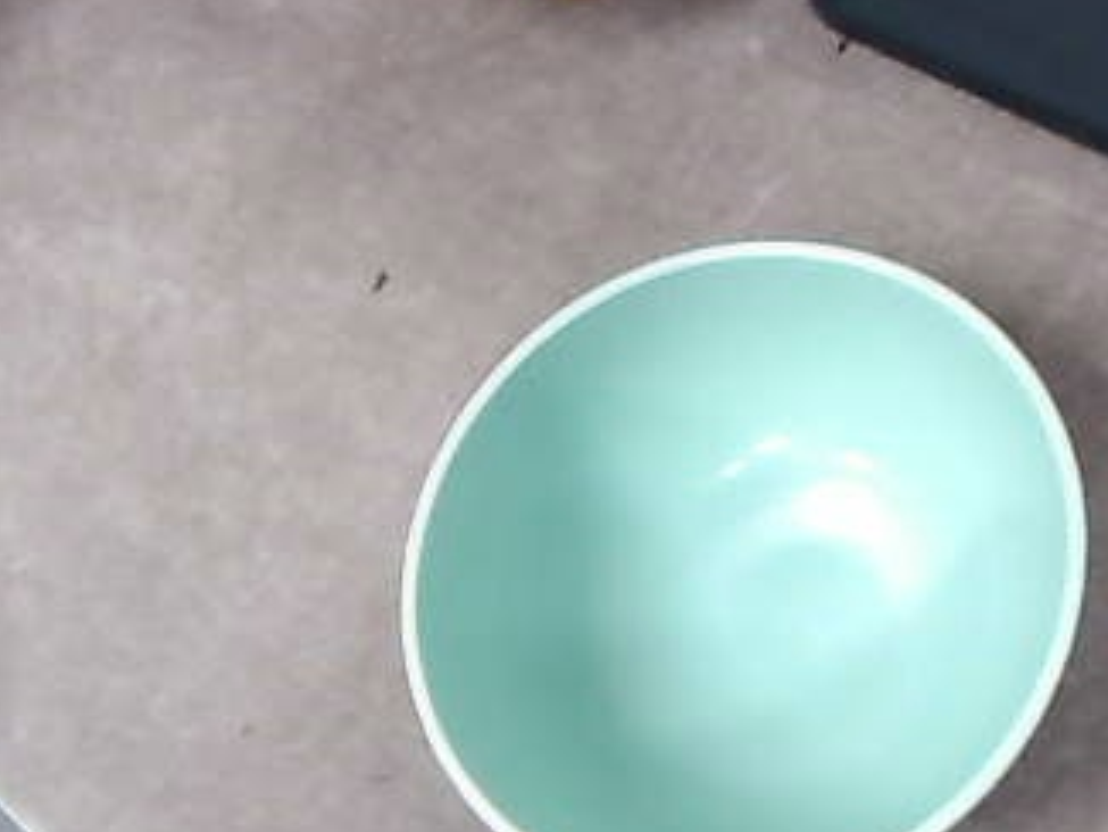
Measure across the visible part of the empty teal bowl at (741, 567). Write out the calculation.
True size: about 11.9 cm
Edges: (405, 546), (1078, 603)
Size in pixels = sqrt((1078 - 405)^2 + (603 - 546)^2) = 675 px
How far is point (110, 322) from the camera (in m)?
0.399
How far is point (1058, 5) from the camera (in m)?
0.330
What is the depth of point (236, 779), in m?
0.345
